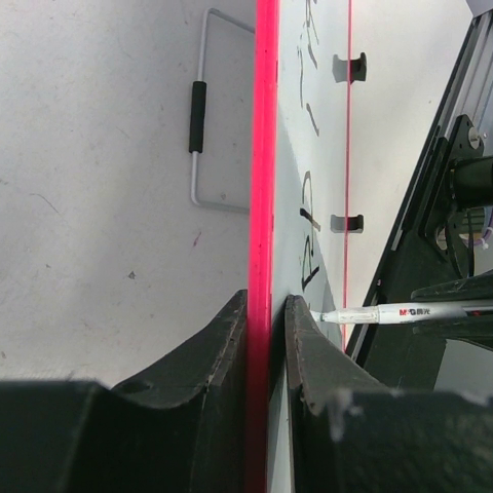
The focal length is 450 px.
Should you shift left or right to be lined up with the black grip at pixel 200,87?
left
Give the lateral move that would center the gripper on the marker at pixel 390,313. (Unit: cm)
5.9 to the right
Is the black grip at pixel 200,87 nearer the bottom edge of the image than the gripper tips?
no
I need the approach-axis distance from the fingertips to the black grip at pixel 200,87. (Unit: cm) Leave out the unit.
22.4
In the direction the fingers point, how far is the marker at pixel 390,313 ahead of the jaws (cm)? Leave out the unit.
3.8
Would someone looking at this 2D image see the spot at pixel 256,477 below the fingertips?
yes
